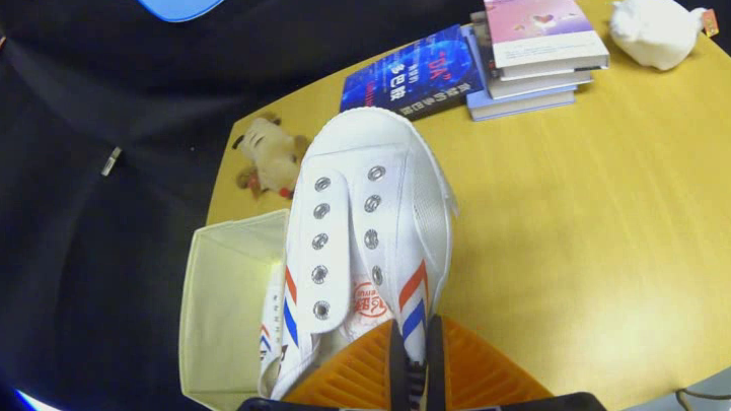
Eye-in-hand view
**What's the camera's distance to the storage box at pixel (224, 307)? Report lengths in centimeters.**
43.0 centimeters

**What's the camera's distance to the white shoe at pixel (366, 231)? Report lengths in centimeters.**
14.7 centimeters

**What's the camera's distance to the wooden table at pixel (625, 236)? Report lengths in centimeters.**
29.4 centimeters

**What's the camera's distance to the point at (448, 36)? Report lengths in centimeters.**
51.0 centimeters

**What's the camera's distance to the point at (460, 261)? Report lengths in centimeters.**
39.9 centimeters

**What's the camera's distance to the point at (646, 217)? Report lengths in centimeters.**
28.5 centimeters

